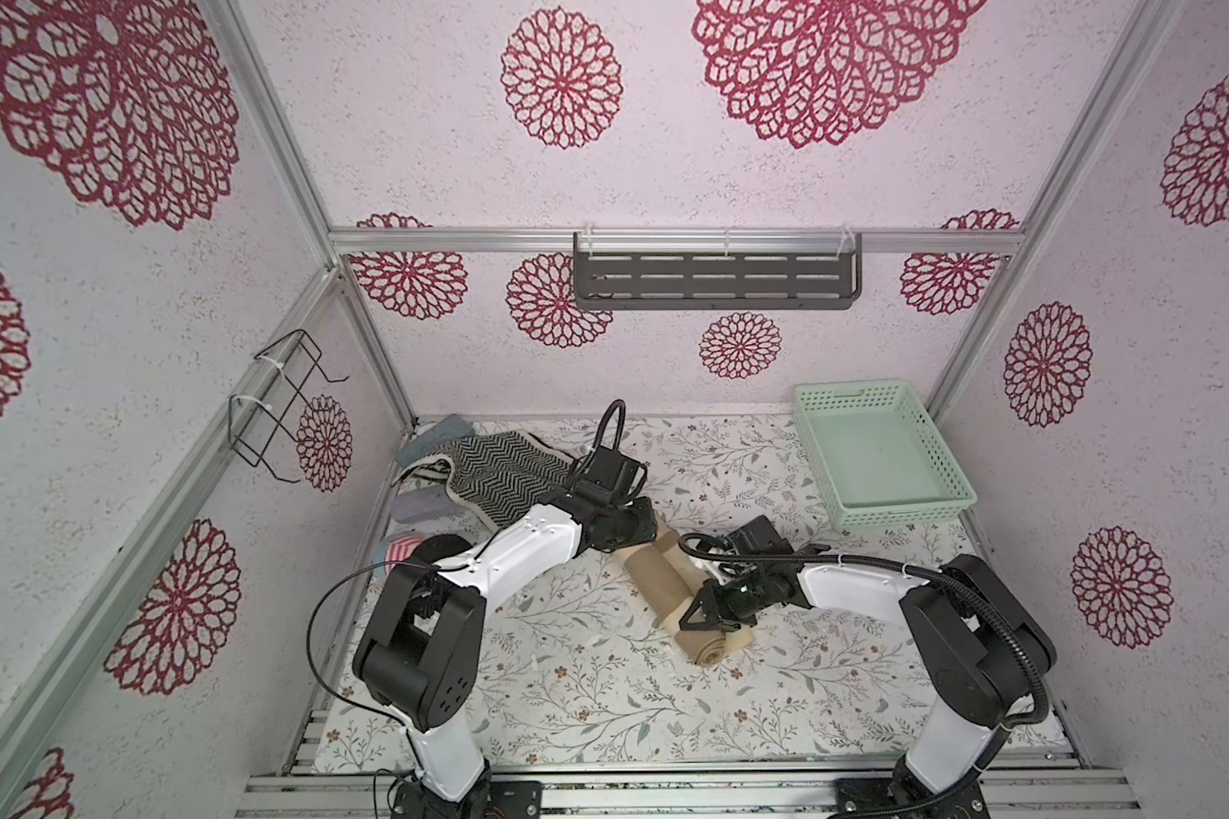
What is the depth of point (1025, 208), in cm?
92.3
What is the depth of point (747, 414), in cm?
126.1
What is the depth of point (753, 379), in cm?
121.3
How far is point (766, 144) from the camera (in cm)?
84.7
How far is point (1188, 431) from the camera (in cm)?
69.2
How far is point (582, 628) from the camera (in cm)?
93.3
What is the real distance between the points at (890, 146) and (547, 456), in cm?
80.3
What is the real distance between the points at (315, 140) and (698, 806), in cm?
112.6
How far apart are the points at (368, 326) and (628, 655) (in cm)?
78.5
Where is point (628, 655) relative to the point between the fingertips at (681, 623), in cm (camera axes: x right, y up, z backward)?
-8.5, -5.5, -1.2
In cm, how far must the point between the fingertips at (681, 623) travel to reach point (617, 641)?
11.5
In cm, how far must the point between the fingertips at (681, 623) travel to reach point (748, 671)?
13.1
